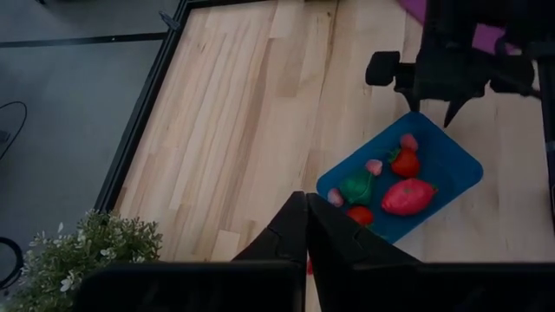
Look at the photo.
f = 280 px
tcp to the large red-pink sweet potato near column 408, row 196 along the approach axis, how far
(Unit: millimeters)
About 246 millimeters, forward only.
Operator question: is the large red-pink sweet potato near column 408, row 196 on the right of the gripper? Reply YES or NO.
YES
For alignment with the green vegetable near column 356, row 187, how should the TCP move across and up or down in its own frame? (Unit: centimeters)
The gripper should go 10.1 centimeters right and 12.2 centimeters down.
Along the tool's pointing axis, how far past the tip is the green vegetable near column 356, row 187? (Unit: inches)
10.7 inches ahead.
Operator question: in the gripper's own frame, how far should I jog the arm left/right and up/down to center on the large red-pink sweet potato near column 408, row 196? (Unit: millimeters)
It's 164 millimeters right and 123 millimeters down.
